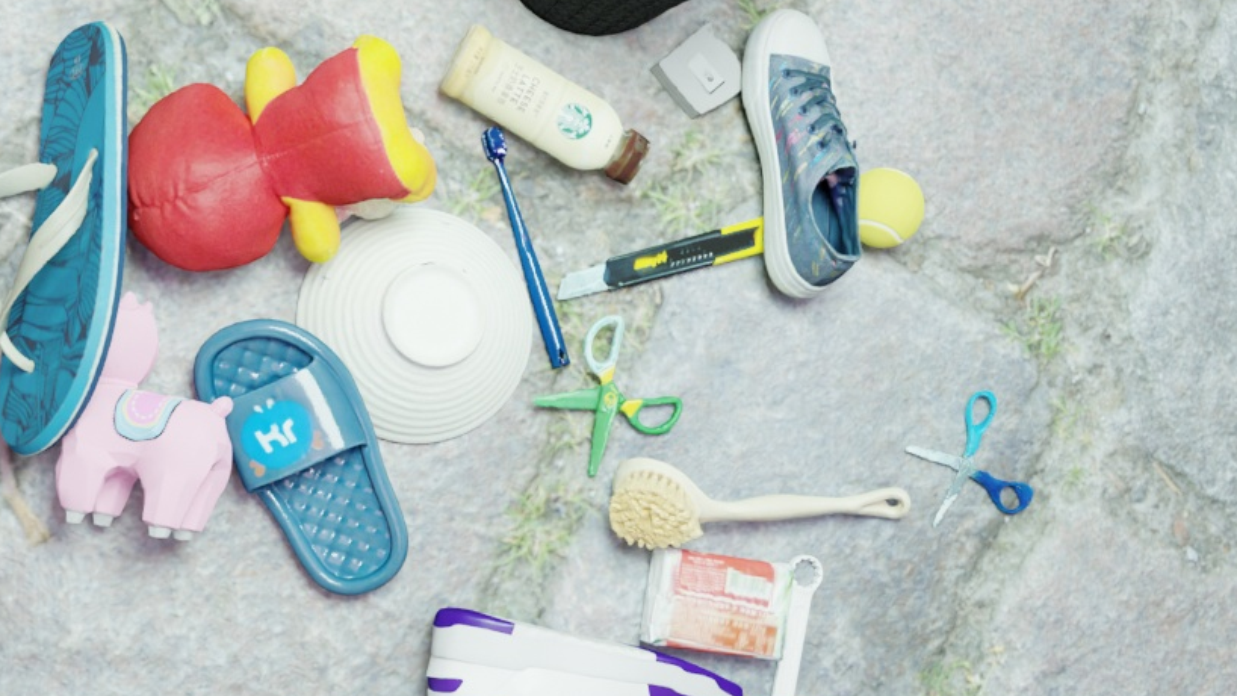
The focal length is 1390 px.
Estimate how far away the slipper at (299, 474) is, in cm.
96.7
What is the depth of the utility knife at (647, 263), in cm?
109.8
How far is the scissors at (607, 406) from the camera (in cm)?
106.9
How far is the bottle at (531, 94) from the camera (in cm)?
105.0
